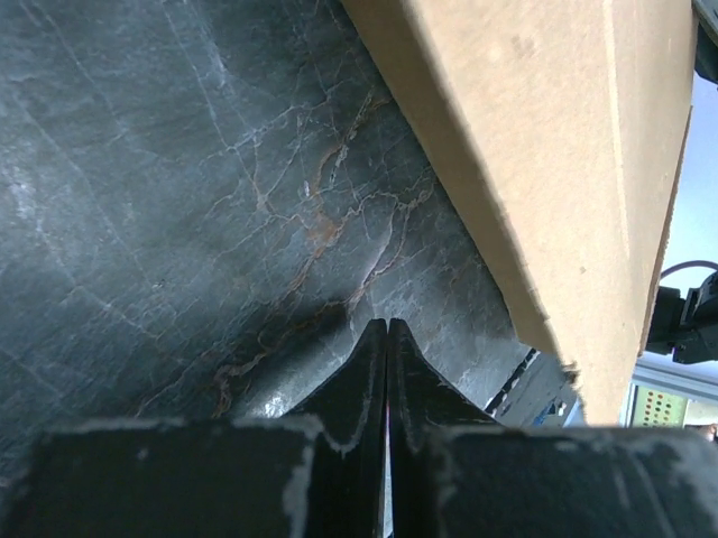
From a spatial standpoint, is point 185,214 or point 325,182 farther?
point 325,182

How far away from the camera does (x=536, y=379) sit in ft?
1.079

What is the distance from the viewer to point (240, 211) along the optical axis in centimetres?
11.3

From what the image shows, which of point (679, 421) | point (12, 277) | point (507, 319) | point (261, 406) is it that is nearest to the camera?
point (12, 277)

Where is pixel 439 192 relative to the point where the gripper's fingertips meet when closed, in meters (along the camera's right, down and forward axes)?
(0.022, -0.048, 0.034)

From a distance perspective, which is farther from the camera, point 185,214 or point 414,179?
point 414,179

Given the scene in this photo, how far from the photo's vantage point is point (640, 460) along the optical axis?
0.100ft

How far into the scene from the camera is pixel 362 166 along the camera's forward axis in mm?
145

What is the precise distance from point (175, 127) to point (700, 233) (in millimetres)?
752

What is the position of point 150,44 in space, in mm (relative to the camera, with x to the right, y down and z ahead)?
(-38, -41, 92)

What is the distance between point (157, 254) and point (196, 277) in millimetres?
10

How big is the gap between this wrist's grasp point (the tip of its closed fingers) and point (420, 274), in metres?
0.040

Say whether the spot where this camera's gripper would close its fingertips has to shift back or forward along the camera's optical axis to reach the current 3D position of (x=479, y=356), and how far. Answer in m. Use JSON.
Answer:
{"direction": "forward", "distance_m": 0.092}

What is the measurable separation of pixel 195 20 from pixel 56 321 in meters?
0.062

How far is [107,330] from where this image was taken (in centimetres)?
9.4

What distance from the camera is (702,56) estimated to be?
0.935 feet

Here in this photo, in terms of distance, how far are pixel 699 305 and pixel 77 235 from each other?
44.5 centimetres

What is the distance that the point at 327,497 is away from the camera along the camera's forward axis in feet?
0.138

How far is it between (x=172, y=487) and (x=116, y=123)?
77 mm

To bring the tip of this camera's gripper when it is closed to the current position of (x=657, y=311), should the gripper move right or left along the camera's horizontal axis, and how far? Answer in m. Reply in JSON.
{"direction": "right", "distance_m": 0.254}

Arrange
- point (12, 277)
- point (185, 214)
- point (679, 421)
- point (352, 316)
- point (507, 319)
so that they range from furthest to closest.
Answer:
point (679, 421) > point (507, 319) > point (352, 316) > point (185, 214) > point (12, 277)

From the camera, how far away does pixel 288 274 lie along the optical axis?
128mm

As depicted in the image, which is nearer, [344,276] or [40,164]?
[40,164]

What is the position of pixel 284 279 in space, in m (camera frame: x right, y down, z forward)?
(-0.019, 0.003, 0.128)

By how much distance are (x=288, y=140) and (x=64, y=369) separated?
68 millimetres

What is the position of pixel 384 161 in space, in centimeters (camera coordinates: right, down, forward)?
(0.8, -3.4, 15.3)

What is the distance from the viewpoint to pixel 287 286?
0.424ft
